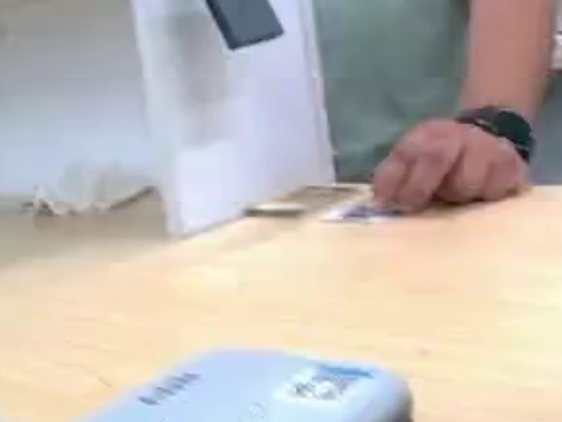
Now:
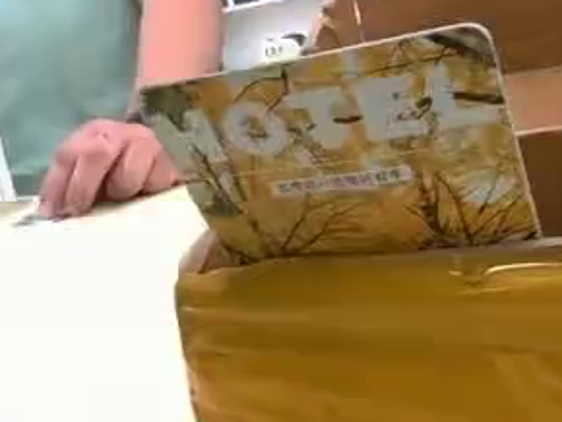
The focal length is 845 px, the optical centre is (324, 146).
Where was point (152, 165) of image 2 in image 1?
[489, 172]
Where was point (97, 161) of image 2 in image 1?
[437, 163]
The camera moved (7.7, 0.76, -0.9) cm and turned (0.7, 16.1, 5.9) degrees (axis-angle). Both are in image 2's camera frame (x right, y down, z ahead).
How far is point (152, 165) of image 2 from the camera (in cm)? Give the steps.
In image 1: (489, 172)
Lens distortion: small
Corrected for the turn = (489, 172) rotated by (-0.7, -16.1, -5.9) degrees = (252, 177)
Disparity in x = 252 - 152 = 100 px
Pixels from centre = 252 - 324 = -72 px
Depth = (focal length * move right - pixels from centre * move ahead) / disparity = (845 * 7.7 - (-72) * (-0.9)) / 100 = (6506.5 - 64.8) / 100 = 6441.7 / 100 = 64.4 cm
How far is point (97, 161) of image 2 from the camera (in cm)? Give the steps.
In image 1: (437, 163)
Lens distortion: small
Corrected for the turn = (437, 163) rotated by (-0.7, -16.1, -5.9) degrees = (200, 174)
Disparity in x = 200 - 97 = 103 px
Pixels from centre = 200 - 324 = -124 px
Depth = (focal length * move right - pixels from centre * move ahead) / disparity = (845 * 7.7 - (-124) * (-0.9)) / 103 = (6506.5 - 111.6) / 103 = 6394.9 / 103 = 62.1 cm
